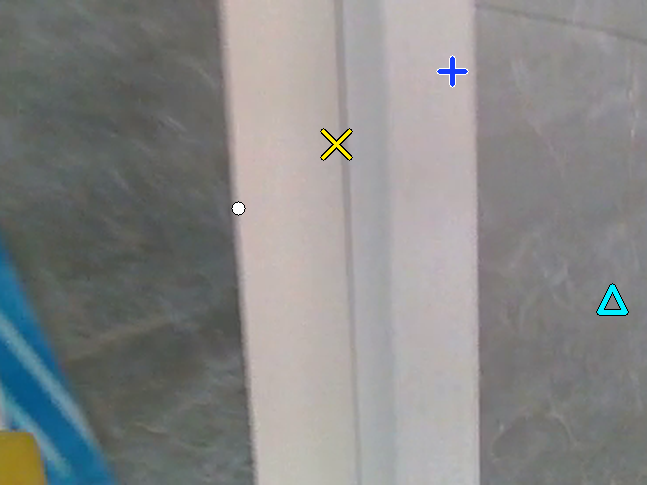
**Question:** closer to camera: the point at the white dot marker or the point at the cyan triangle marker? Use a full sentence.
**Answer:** In this photo, of the point at the white dot marker and the point at the cyan triangle marker, the one closer to the camera is the point at the white dot marker.

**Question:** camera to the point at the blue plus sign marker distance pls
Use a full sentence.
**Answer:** Along the camera's viewing axis, the point at the blue plus sign marker is 157 mm out.

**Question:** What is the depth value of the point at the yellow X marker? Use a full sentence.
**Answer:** The photo places the point at the yellow X marker at a depth of 152 mm.

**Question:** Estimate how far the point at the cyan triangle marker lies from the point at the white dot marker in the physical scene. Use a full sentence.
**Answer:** The point at the cyan triangle marker lies at a distance from the point at the white dot marker of about 104 mm.

